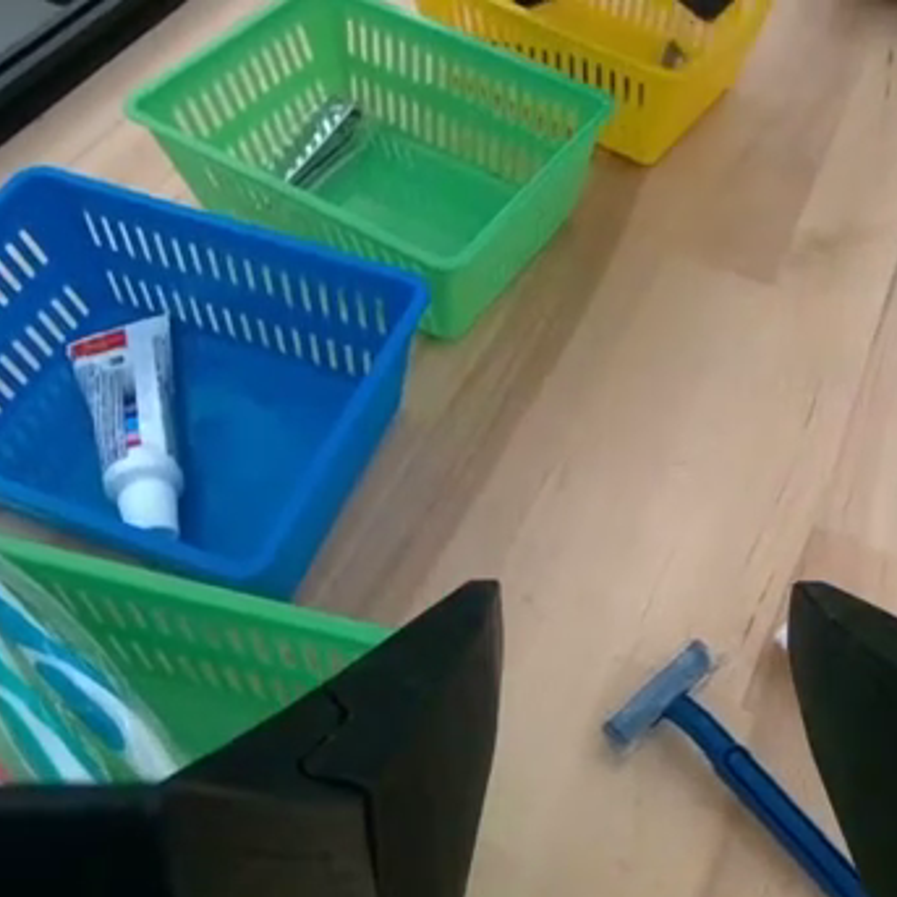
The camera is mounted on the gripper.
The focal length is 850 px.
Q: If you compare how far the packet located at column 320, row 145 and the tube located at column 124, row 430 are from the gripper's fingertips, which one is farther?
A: packet
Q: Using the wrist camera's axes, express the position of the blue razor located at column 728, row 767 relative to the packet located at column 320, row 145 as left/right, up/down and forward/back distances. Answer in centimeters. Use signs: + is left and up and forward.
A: [-15.4, -22.6, -13.7]
